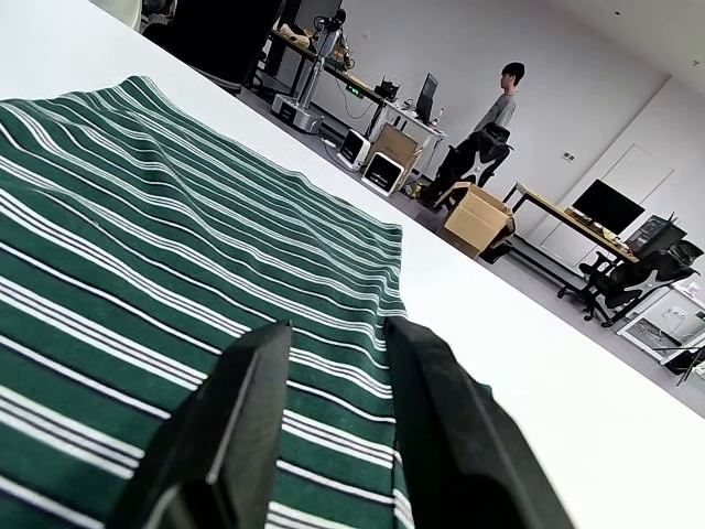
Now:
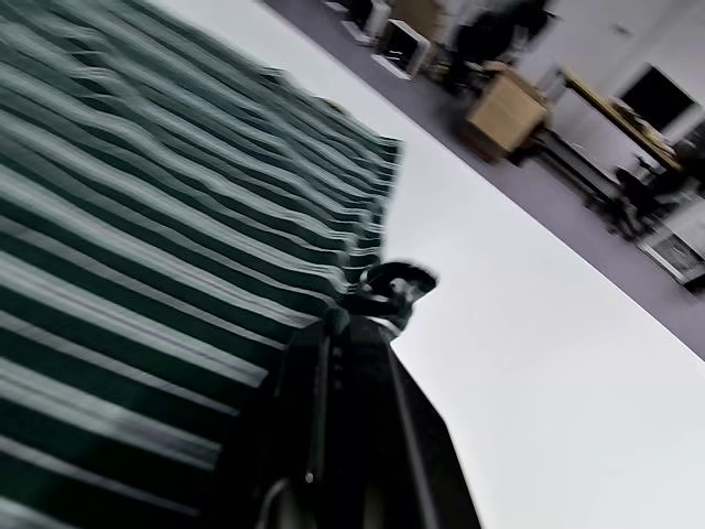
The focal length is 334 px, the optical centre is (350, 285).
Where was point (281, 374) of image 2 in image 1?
on the gripper
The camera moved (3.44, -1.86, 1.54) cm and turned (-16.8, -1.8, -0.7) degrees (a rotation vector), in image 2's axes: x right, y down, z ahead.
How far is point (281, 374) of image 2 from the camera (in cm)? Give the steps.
In image 1: it moves with the camera, so can't triangulate
Depth by eye ≈ 6.9 cm
